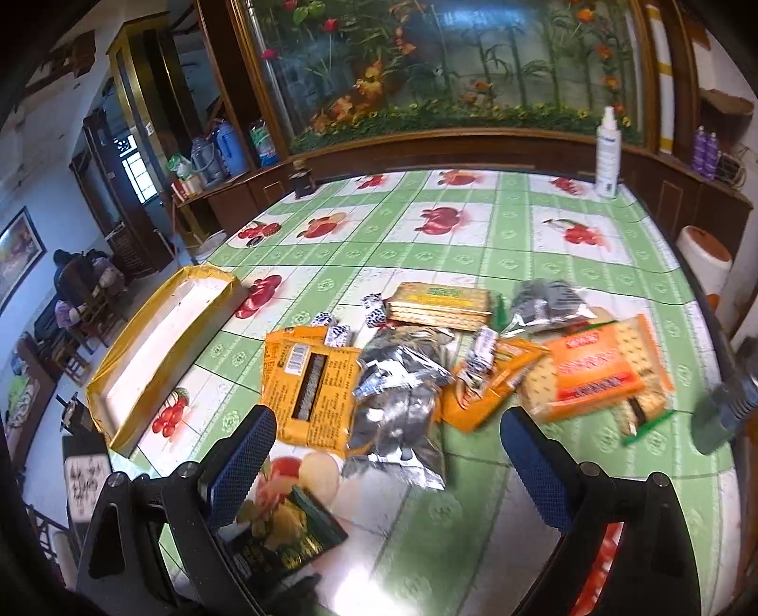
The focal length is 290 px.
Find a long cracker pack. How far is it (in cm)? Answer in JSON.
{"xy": [441, 306], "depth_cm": 25.0}
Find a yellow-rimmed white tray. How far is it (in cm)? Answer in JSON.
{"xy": [157, 351], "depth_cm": 34.7}
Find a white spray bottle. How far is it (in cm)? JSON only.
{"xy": [608, 152], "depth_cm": 32.1}
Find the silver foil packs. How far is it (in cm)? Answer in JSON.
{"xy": [398, 403], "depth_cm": 19.1}
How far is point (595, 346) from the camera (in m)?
0.169
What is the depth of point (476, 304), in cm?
24.6
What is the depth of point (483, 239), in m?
0.350
